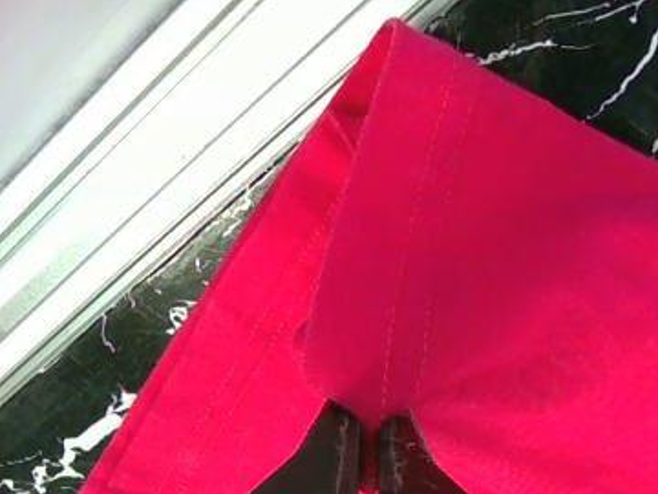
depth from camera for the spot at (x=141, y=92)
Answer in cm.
23.9
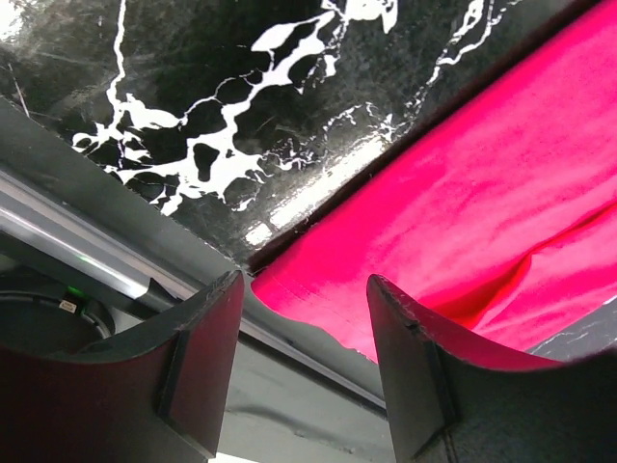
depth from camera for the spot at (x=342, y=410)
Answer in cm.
32.8
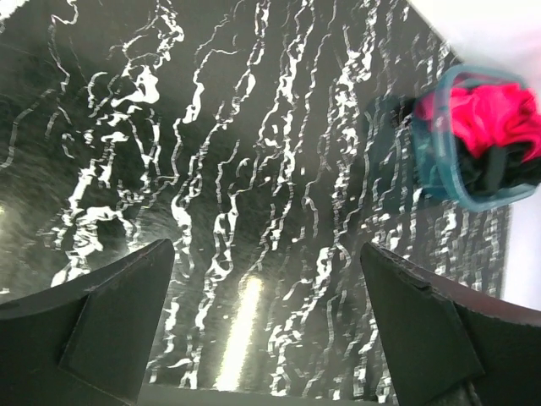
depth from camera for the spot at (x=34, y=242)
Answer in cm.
28.9
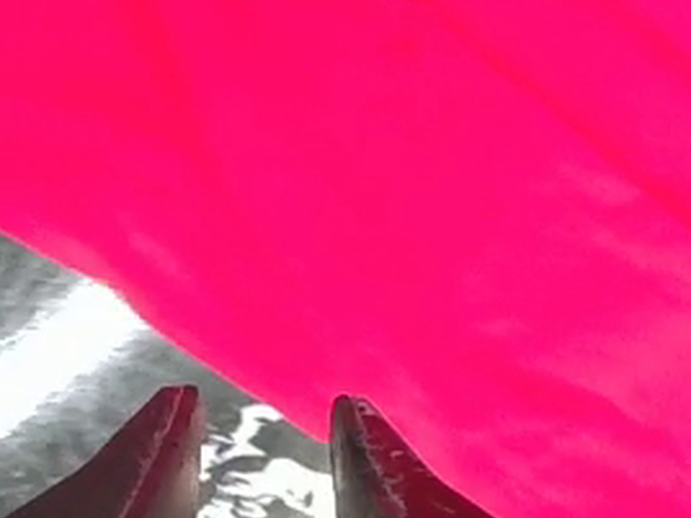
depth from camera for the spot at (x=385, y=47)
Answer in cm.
24.6
